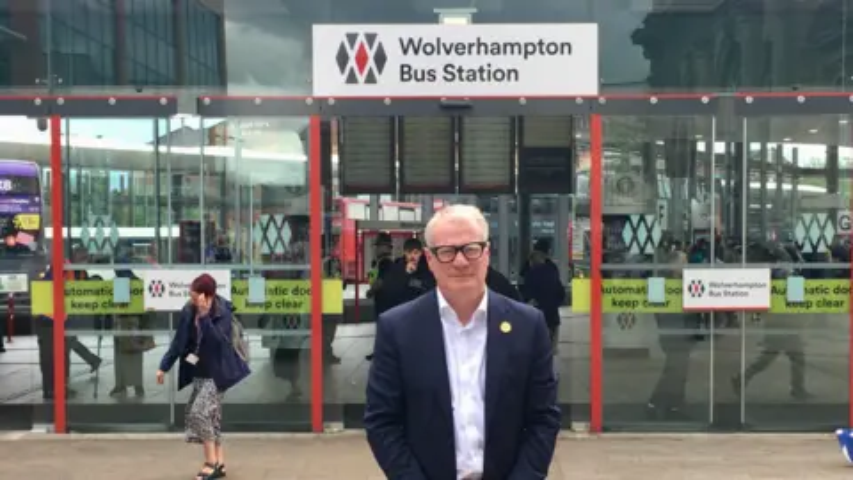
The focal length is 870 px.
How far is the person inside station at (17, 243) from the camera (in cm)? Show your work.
Endpoints: (3, 242), (34, 242)
Physical size ≈ 29.5 cm
Size in the image = 34 - 3 = 31 px
Depth = focal length * physical size / size in the image = 870 * 29.5 / 31 = 827.9 cm
